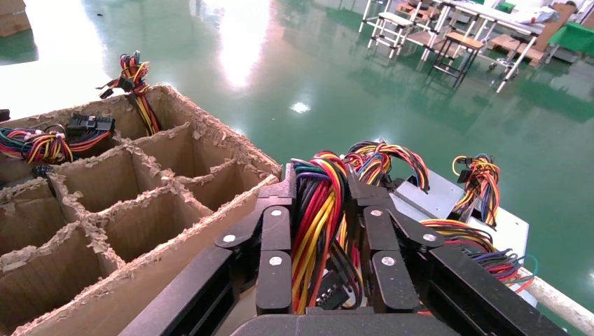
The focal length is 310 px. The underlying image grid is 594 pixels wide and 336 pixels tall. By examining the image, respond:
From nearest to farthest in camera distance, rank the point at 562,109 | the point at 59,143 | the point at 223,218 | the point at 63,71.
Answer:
the point at 223,218
the point at 59,143
the point at 63,71
the point at 562,109

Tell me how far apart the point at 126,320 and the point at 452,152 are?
2.758 metres

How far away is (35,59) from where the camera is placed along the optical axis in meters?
2.199

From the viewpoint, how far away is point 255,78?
2773 mm

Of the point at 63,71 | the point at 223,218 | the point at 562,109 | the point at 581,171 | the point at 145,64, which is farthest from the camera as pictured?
the point at 562,109

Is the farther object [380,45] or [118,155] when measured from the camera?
[380,45]

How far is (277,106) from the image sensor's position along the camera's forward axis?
252.5cm

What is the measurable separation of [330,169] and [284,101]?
252.7 cm

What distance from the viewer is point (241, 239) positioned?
0.105 metres

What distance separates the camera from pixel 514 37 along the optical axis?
409.1 centimetres

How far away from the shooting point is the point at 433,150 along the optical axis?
2554 mm

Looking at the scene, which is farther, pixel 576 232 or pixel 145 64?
pixel 576 232

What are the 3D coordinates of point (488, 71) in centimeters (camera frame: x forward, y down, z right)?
(445.7, -146.3, 278.1)

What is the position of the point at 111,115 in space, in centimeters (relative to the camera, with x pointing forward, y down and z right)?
(43.4, -8.0, -27.0)

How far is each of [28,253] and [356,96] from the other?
9.566 ft

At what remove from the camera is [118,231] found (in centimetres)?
33.4

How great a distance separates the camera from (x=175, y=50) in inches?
111.86

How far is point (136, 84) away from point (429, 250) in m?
0.454

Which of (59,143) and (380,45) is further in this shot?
(380,45)

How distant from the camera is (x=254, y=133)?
219.1 cm

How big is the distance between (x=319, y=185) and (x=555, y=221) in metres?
2.811

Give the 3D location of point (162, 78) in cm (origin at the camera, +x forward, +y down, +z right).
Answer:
(243.8, -74.1, -109.7)

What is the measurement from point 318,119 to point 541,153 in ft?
7.453
